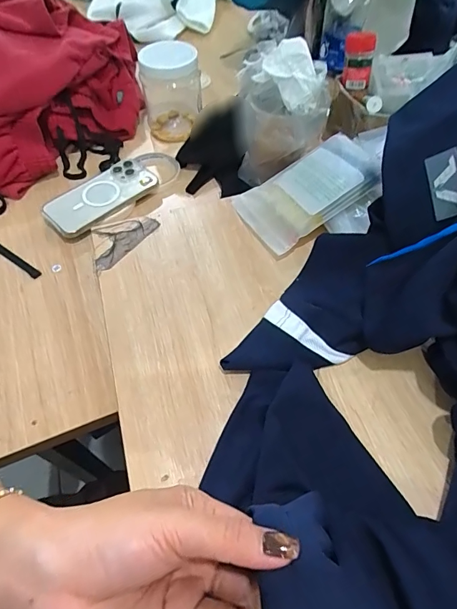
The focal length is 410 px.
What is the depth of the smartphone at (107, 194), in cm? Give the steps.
Edge pixels: (51, 226), (148, 169)
Actual size parallel to the image plane ≈ 16.3 cm
Size in pixels = √((148 - 51)² + (226 - 169)²) = 113 px
Depth = focal length × actual size / size in pixels = 410 × 16.3 / 113 = 59.1 cm
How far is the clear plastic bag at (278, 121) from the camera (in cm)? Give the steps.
Edge pixels: (270, 41), (269, 179)
Actual size parallel to the image plane ≈ 17.4 cm
Size in pixels = √((270 - 269)² + (179 - 41)²) = 138 px
Depth = focal length × actual size / size in pixels = 410 × 17.4 / 138 = 51.7 cm
